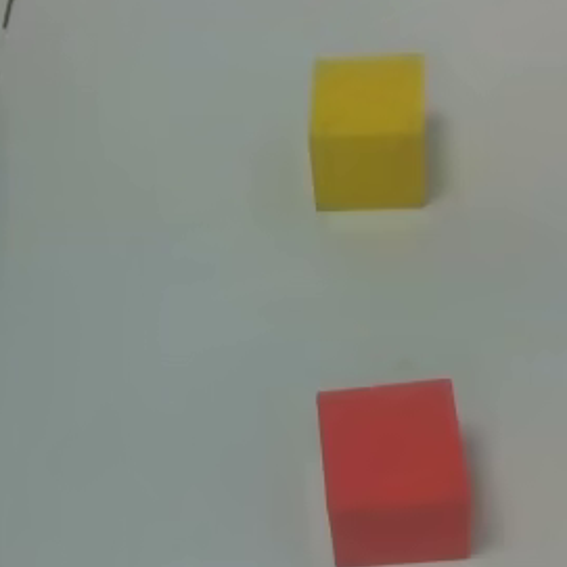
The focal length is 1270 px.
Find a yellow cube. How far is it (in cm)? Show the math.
Pixel: (367, 124)
Edge pixels: (365, 59), (371, 207)
Size in the image = sqrt((371 - 365)^2 + (207 - 59)^2) = 148 px
Actual size ≈ 5.4 cm
Distance from the camera = focal length * actual size / size in the image = 1270 * 5.4 / 148 = 46.3 cm
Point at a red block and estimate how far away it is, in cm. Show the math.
Pixel: (394, 463)
Edge pixels: (388, 385), (405, 562)
Size in the image = sqrt((405 - 388)^2 + (562 - 385)^2) = 178 px
Actual size ≈ 5.4 cm
Distance from the camera = focal length * actual size / size in the image = 1270 * 5.4 / 178 = 38.5 cm
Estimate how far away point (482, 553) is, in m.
0.389
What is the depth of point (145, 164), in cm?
51.3
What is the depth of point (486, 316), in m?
0.444
